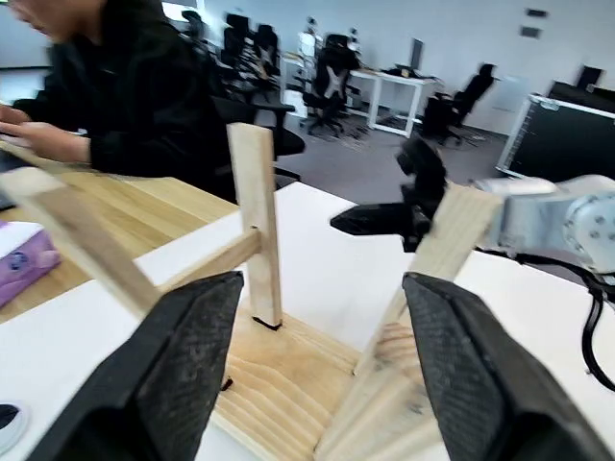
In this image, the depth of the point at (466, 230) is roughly two hundred sixteen millimetres.
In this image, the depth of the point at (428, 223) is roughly two hundred thirty-six millimetres.
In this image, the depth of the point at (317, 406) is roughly two hundred eighty-three millimetres.
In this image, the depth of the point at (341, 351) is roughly three hundred forty millimetres.
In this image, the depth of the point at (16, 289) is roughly three hundred eighty-four millimetres.
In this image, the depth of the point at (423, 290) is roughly eighty-four millimetres.
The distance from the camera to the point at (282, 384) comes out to two hundred ninety-four millimetres.
